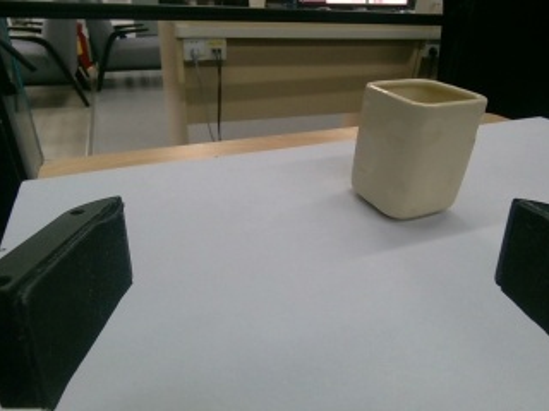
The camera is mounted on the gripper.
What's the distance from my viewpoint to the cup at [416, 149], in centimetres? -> 29.7 centimetres
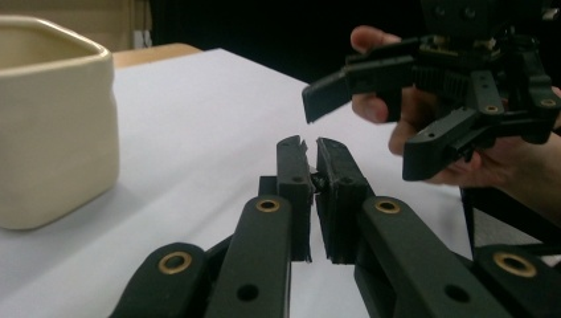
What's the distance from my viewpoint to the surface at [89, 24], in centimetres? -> 152.2 centimetres
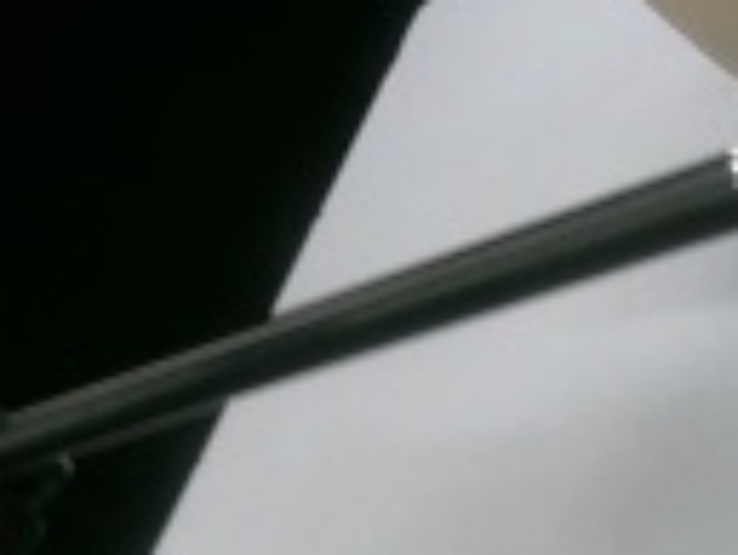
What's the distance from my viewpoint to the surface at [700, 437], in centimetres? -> 26.4 centimetres
